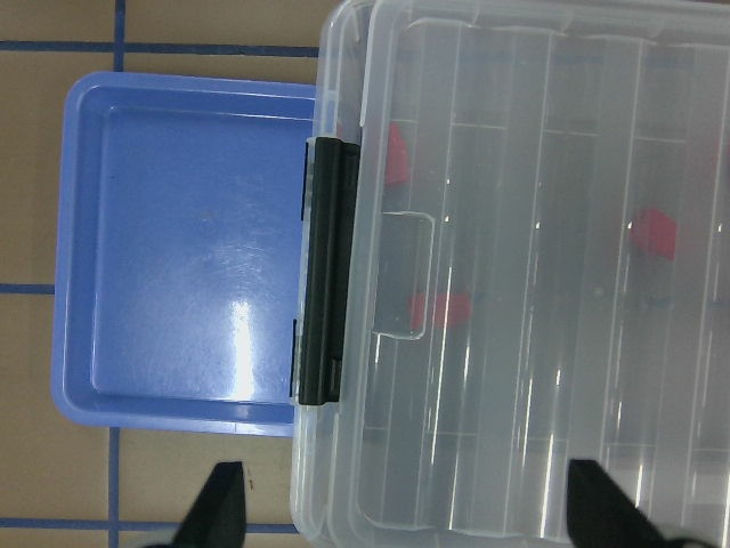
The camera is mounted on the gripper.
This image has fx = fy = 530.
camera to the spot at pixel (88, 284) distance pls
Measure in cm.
It's 51.2 cm away.

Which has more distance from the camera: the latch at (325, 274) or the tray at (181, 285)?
The tray, I'd say.

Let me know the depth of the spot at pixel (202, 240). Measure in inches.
The spot at pixel (202, 240) sits about 20.5 in away.

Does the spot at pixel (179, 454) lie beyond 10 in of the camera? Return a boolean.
true

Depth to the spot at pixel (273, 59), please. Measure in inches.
It's roughly 20.5 in from the lens.

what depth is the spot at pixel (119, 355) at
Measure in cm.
That's 52.0 cm.

